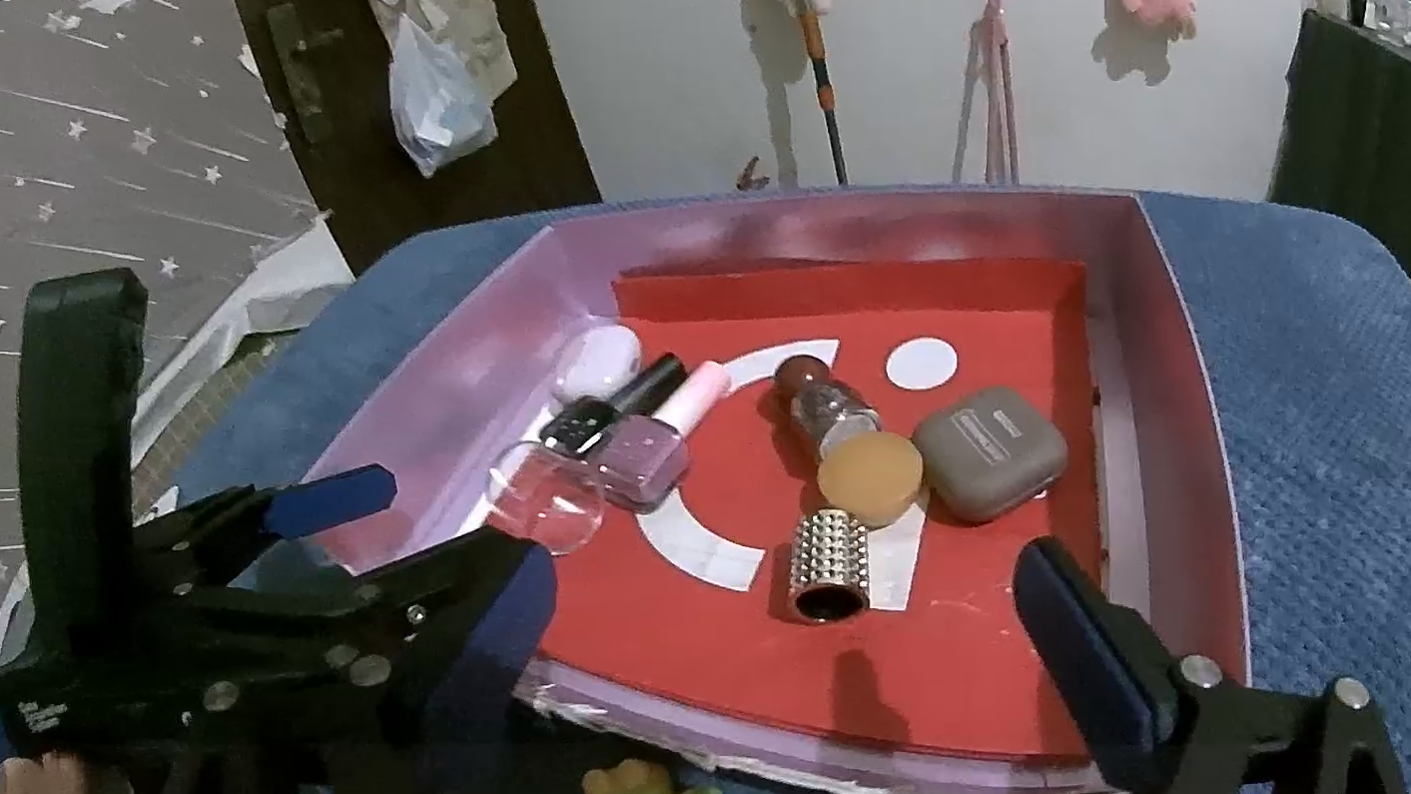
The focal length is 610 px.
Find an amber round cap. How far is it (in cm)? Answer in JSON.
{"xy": [872, 476], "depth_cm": 21.3}
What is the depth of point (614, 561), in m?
0.227
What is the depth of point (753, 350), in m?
0.309
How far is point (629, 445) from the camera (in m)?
0.247
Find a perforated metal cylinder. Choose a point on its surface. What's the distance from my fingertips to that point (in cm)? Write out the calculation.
Where the fingertips would meet: at (788, 543), depth ≈ 12.9 cm
Perforated metal cylinder: at (828, 589), depth ≈ 19.4 cm
Ahead = object depth - fingertip depth = 19.4 - 12.9 = 6.5 cm
Right of the fingertips ≈ 1.4 cm
Down from the fingertips ≈ 3.5 cm
Straight-line distance = sqrt(ahead^2 + right^2 + down^2) = sqrt(6.5^2 + 1.4^2 + 3.5^2) = 7.5 cm
